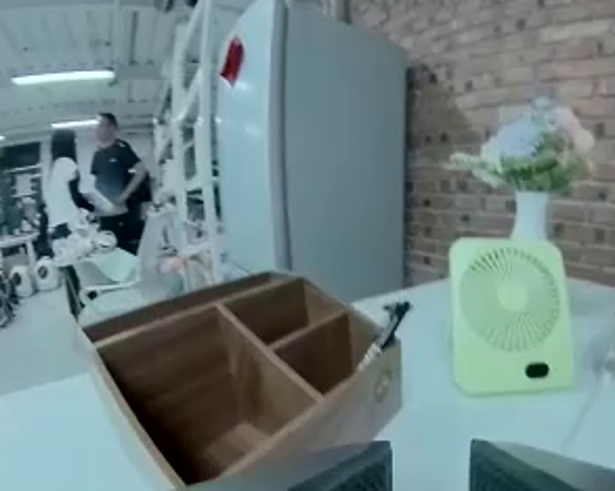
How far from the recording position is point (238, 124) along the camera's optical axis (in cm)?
107.3

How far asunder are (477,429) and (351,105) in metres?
1.005

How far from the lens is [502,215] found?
876mm

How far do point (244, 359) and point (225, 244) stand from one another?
114.6 centimetres

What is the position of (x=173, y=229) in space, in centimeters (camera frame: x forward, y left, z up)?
(205.8, 83.0, 10.4)

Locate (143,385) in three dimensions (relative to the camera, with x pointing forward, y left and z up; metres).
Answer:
(0.209, 0.116, -0.089)

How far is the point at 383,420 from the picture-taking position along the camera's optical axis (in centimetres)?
23.8

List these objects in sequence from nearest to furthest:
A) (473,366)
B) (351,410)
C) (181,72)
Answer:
(351,410), (473,366), (181,72)

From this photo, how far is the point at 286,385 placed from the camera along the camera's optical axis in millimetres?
206

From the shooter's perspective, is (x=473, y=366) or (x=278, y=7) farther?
(x=278, y=7)

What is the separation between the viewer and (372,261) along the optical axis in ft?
3.736

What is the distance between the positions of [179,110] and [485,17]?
5.737 ft

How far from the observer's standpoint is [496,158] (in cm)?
42.3

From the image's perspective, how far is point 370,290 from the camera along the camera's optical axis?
3.782ft

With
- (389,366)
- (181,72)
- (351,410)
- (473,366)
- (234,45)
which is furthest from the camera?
(181,72)

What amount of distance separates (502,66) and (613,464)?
1079 millimetres

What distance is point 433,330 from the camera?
1.375 feet

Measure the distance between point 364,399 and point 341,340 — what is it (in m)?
0.066

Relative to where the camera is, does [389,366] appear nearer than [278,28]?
Yes

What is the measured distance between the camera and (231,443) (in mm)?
241

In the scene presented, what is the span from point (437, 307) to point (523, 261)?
0.240 meters

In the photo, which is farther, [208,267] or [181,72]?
[181,72]

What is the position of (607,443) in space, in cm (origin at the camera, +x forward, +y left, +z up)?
(14.7, -23.0, -16.2)
